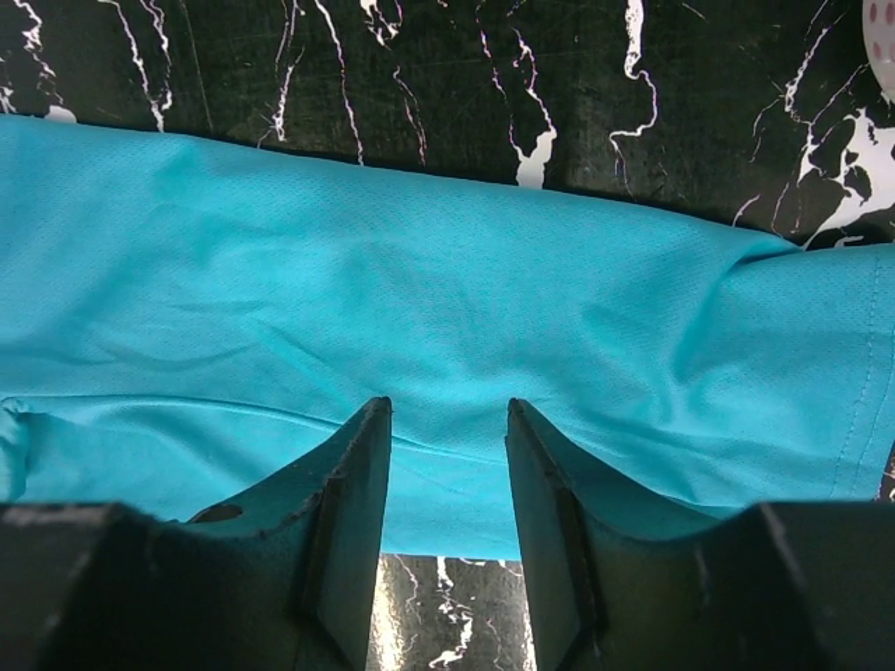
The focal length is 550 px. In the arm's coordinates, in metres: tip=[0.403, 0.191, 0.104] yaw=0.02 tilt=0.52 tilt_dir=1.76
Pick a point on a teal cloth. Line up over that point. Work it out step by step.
Teal cloth: at (210, 299)
Where the gripper would land: (468, 314)
Gap right in the picture ≈ -0.111 m
Gap up in the picture ≈ 0.005 m
Picture right, in the arm's axes = (cos(yaw), sin(yaw)) = (cos(0.02), sin(0.02)) = (1.000, 0.020)
Picture up, in the arm's axes = (-sin(yaw), cos(yaw)) = (-0.020, 1.000)
Move = gap right × picture right + gap up × picture up = -0.111 × (1.000, 0.020) + 0.005 × (-0.020, 1.000) = (-0.111, 0.003) m
Goal = tip + move = (0.403, 0.191) + (-0.111, 0.003) = (0.292, 0.194) m
Length of the move = √((-0.111)² + 0.003²) = 0.111 m
Lined up already (within 0.02 m)? 0.111 ≥ 0.02, so no
